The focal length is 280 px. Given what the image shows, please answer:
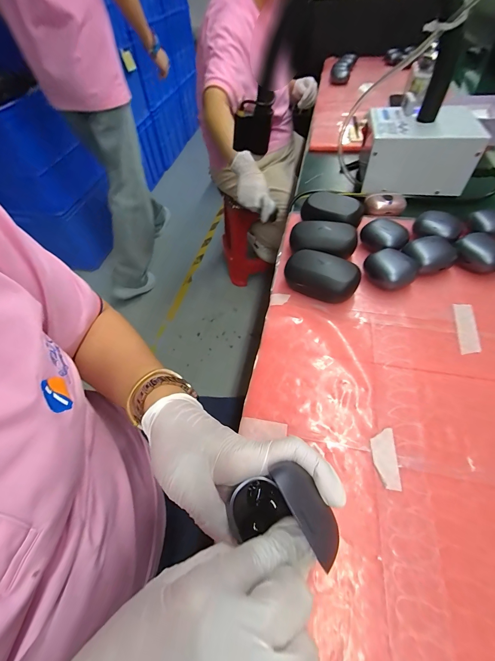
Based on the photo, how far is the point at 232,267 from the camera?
53.43 inches

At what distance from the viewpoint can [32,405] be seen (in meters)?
0.180

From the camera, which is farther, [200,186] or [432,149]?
[200,186]

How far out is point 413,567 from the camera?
0.189 meters

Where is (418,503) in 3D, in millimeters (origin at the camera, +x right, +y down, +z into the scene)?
(128, 129, 211)

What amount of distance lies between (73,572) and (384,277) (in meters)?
0.396

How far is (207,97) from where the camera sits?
742 mm

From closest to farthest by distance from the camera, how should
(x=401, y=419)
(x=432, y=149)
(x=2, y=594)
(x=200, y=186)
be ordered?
(x=2, y=594)
(x=401, y=419)
(x=432, y=149)
(x=200, y=186)

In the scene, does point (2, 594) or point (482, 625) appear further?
point (482, 625)

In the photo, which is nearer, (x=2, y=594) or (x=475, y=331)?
(x=2, y=594)

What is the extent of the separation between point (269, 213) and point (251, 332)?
2.000 feet

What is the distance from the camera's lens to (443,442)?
0.236 m

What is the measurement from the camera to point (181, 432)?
0.199 meters

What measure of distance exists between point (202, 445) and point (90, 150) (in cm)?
141.5

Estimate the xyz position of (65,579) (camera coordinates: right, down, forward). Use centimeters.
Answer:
(-13.4, 18.3, 20.7)

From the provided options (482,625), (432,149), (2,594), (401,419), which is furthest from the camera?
(432,149)

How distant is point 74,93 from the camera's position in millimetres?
901

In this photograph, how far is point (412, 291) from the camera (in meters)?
0.337

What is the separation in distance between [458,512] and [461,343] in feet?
0.526

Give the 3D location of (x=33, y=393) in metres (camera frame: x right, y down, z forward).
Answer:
(-0.139, 0.041, 0.183)

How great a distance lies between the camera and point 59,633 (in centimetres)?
19.5

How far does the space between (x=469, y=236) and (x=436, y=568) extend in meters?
0.350

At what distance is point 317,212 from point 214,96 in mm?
572
